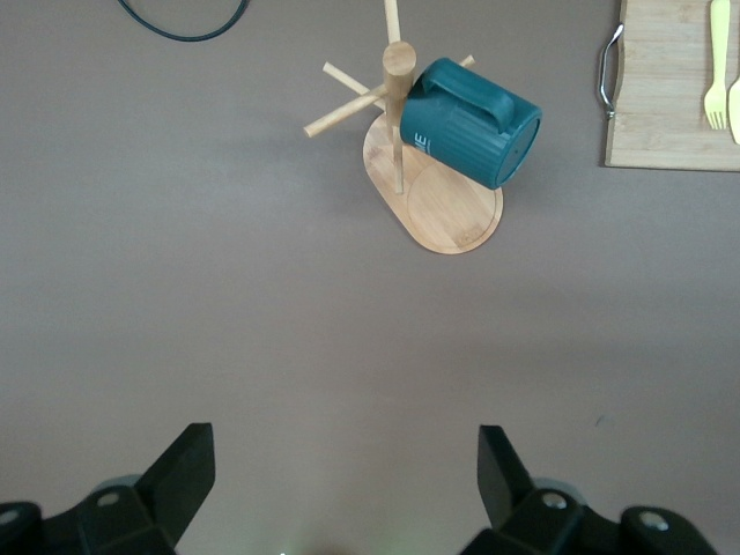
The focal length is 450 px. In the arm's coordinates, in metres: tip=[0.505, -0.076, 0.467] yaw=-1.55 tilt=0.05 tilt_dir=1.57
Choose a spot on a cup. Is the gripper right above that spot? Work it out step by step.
Cup: pixel (473, 127)
Spot straight below the gripper: (382, 297)
Offset right in the picture ≈ 0.082 m
Offset up in the picture ≈ 0.167 m
Picture right, in the arm's axes = (cos(yaw), sin(yaw)) = (cos(-1.55), sin(-1.55)) = (0.021, -1.000)
Picture up, in the arm's axes = (-sin(yaw), cos(yaw)) = (1.000, 0.021)
Move = offset right × picture right + offset up × picture up = 0.082 × (0.021, -1.000) + 0.167 × (1.000, 0.021) = (0.169, -0.078) m
Goal = tip + move = (0.505, -0.076) + (0.169, -0.078) = (0.674, -0.154) m
Distance to move = √(0.169² + (-0.078)²) = 0.186 m
Lined up (within 0.02 m)? 0.186 ≥ 0.02, so no
